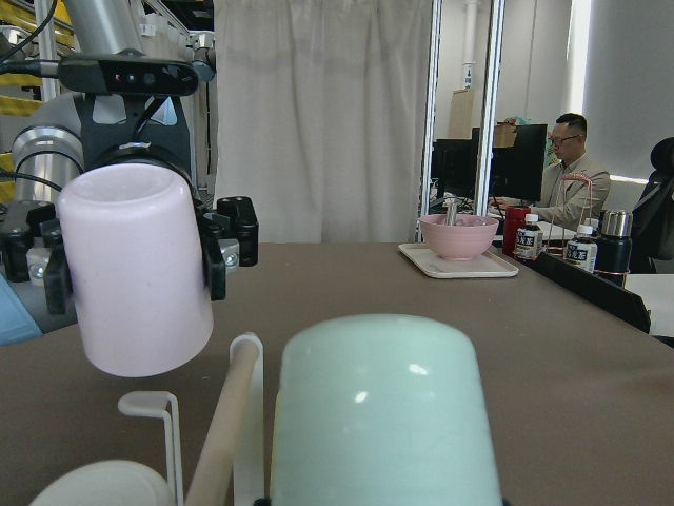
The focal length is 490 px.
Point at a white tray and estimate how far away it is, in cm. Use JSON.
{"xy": [486, 266], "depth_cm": 115.1}
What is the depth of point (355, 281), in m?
1.035
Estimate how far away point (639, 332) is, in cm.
77.8
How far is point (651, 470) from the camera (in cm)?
45.0
